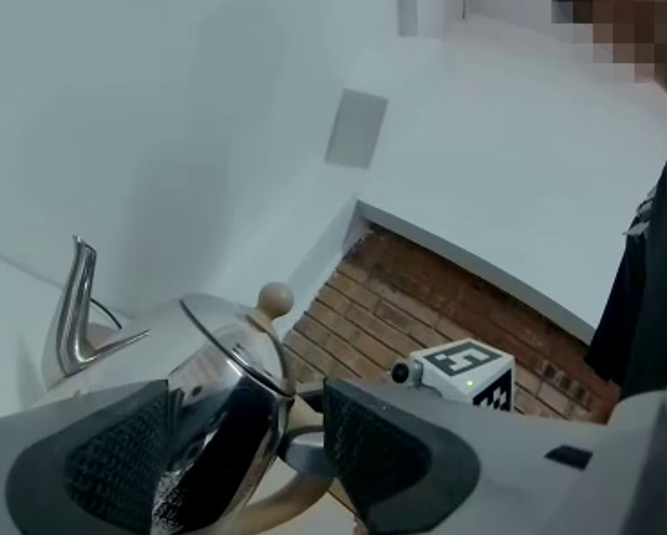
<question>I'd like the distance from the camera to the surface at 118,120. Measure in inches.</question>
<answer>11</answer>
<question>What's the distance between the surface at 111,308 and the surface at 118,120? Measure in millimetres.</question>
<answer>365</answer>
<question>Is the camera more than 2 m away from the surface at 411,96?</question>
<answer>Nope</answer>
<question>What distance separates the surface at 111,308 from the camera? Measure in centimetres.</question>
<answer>42</answer>
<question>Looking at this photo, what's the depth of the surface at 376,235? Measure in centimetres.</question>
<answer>94</answer>
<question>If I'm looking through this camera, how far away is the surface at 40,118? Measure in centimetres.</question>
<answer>18</answer>
